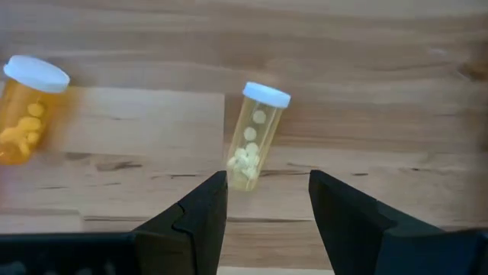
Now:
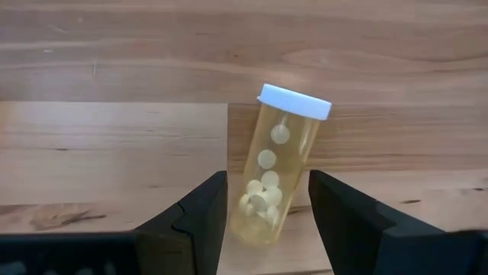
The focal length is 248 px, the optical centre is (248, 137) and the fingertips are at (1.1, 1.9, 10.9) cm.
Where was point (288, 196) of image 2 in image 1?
[262, 159]
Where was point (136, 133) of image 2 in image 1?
[164, 111]
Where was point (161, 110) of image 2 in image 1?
[180, 97]
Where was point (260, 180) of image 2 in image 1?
[245, 149]
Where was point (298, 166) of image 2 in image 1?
[270, 139]
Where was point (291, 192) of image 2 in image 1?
[264, 157]
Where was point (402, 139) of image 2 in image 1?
[352, 126]
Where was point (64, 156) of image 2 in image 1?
[118, 123]
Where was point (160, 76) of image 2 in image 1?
[181, 74]
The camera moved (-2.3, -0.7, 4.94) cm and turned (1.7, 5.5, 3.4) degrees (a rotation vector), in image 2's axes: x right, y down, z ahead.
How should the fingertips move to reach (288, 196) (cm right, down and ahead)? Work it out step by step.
Same point in image 1: (262, 159)
Lens distortion: small
Corrected for the turn = (262, 159) rotated by (-1.7, -5.5, -3.4) degrees = (240, 166)
Parallax in x = 240 − 288 = -48 px
Pixels from centre = 240 − 248 = -8 px
Depth = (focal length × move right − pixels from centre × move ahead) / parallax = (248 × (-2.3) − (-8) × 4.94) / (-48) = (-570.4 − (-39.52)) / (-48) = -530.88 / (-48) = 11.1 cm
Right of the camera = (x − centre x) × depth / focal length = (288 − 248) × 11.1 / 248 = 1.8 cm
Down from the camera = (y − centre y) × depth / focal length = (196 − 137) × 11.1 / 248 = 2.6 cm
From the fingertips = (right, down, depth) − fingertips = (1.8, 2.6, 11.1) − (1.1, 1.9, 10.9) = (0.7, 0.7, 0.2) cm
Is that point where the fingertips would close? yes
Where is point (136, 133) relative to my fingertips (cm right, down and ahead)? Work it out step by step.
Same point in image 1: (164, 111)
Lens distortion: small
Corrected for the turn = (164, 111) rotated by (-1.7, -5.5, -3.4) degrees = (135, 123)
Parallax in y = 123 − 133 = -10 px
Pixels from centre = 123 − 137 = -14 px
Depth = (focal length × move down − pixels from centre × move ahead) / parallax = (248 × (-0.7) − (-14) × 4.94) / (-10) = (-173.6 − (-69.16)) / (-10) = -104.44 / (-10) = 10.4 cm
Right of the camera = (x − centre x) × depth / focal length = (136 − 248) × 10.4 / 248 = -4.7 cm
Down from the camera = (y − centre y) × depth / focal length = (133 − 137) × 10.4 / 248 = -0.2 cm
From the fingertips = (right, down, depth) − fingertips = (-4.7, -0.2, 10.4) − (1.1, 1.9, 10.9) = (-5.8, -2.1, -0.5) cm
Is that point where the fingertips would close? no
